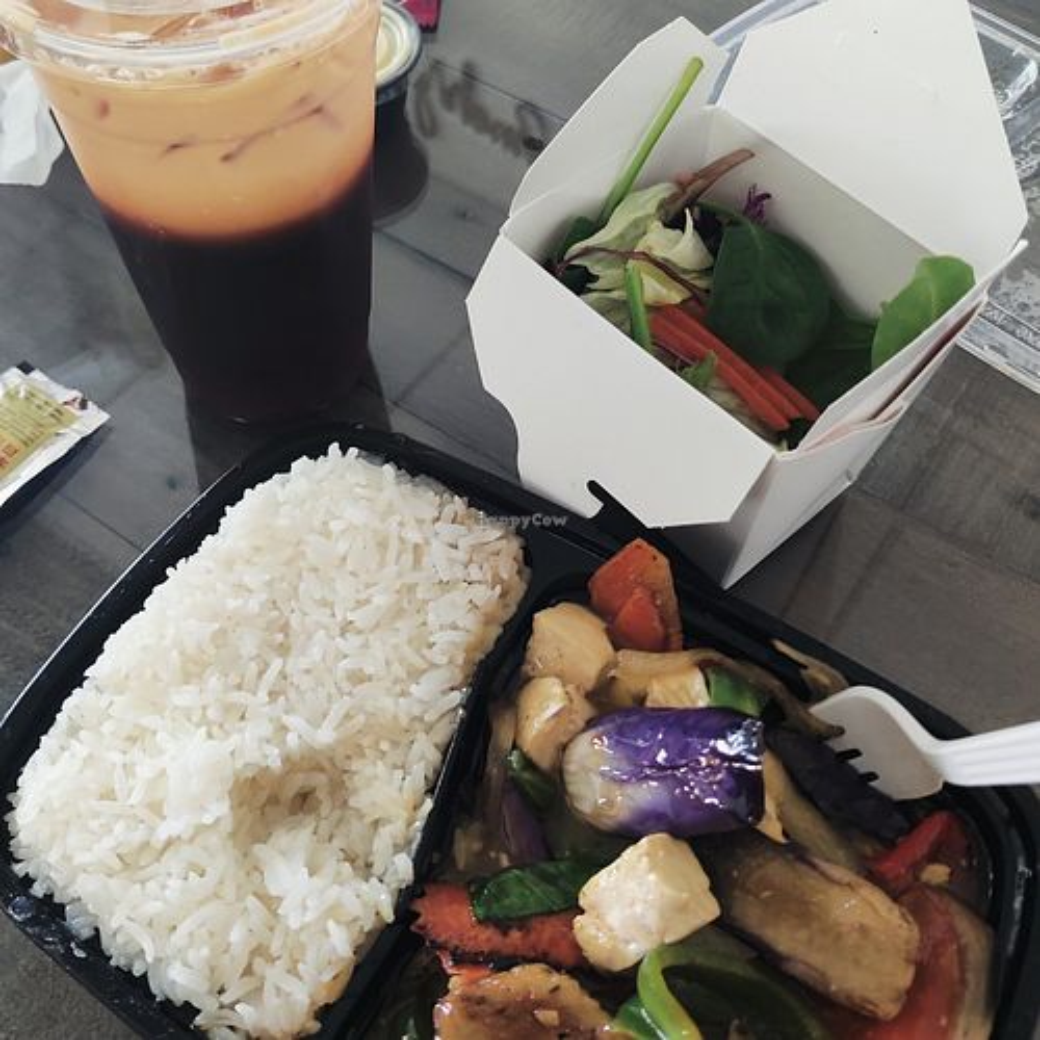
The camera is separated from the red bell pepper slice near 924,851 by 48.5 cm.
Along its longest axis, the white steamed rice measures 16.1 cm.
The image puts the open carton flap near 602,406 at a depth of 50.9 cm.
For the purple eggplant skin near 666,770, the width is 3.5 cm.
